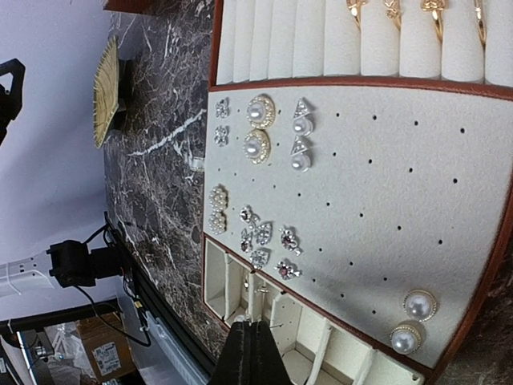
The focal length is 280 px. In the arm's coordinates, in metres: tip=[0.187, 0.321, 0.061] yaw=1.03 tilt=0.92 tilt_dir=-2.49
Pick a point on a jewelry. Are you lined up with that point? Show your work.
Jewelry: pixel (287, 270)
Going straight down, the gripper lands at: (304, 304)
Offset right in the picture ≈ -0.009 m
Offset up in the picture ≈ 0.015 m
Picture right, in the arm's axes = (cos(yaw), sin(yaw)) = (cos(1.03), sin(1.03)) = (0.515, 0.857)
Picture up, in the arm's axes = (-sin(yaw), cos(yaw)) = (-0.857, 0.515)
Move = offset right × picture right + offset up × picture up = -0.009 × (0.515, 0.857) + 0.015 × (-0.857, 0.515) = (-0.017, 0.000) m
Target = tip + move = (0.187, 0.321) + (-0.017, 0.000) = (0.170, 0.321) m
Length of the move = √((-0.017)² + 0.000²) = 0.017 m
Lined up (within 0.02 m)? 0.017 < 0.02, so yes
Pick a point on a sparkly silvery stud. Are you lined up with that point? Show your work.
Sparkly silvery stud: pixel (221, 131)
Going straight down, the gripper lands at: (304, 304)
Offset right in the picture ≈ -0.057 m
Offset up in the picture ≈ 0.076 m
Picture right, in the arm's axes = (cos(yaw), sin(yaw)) = (cos(1.03), sin(1.03)) = (0.515, 0.857)
Picture up, in the arm's axes = (-sin(yaw), cos(yaw)) = (-0.857, 0.515)
Move = offset right × picture right + offset up × picture up = -0.057 × (0.515, 0.857) + 0.076 × (-0.857, 0.515) = (-0.094, -0.010) m
Target = tip + move = (0.187, 0.321) + (-0.094, -0.010) = (0.093, 0.311) m
Length of the move = √((-0.094)² + (-0.010)²) = 0.095 m
Lined up (within 0.02 m)? 0.095 ≥ 0.02, so no
